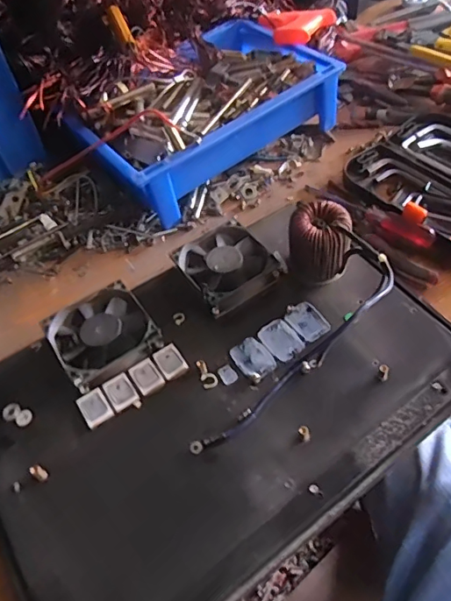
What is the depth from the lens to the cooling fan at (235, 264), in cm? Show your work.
Edges: (208, 308), (277, 255)
Physical size across the view ≈ 8.6 cm
Size in pixels = √((277 − 208)² + (308 − 255)²) = 87 px
Focal length ≈ 490 px
Distance = focal length × physical size ÷ size in pixels = 490 × 8.6 ÷ 87 = 48.4 cm
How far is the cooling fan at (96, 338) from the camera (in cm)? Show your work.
Edges: (57, 360), (145, 310)
Physical size across the view ≈ 9.0 cm
Size in pixels = √((145 − 57)² + (360 − 310)²) = 101 px
Distance = focal length × physical size ÷ size in pixels = 490 × 9.0 ÷ 101 = 43.7 cm
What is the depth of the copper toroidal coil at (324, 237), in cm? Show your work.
Edges: (319, 199), (319, 285)
Physical size across the view ≈ 8.3 cm
Size in pixels = 285 − 199 = 86 px
Distance = focal length × physical size ÷ size in pixels = 490 × 8.3 ÷ 86 = 47.3 cm
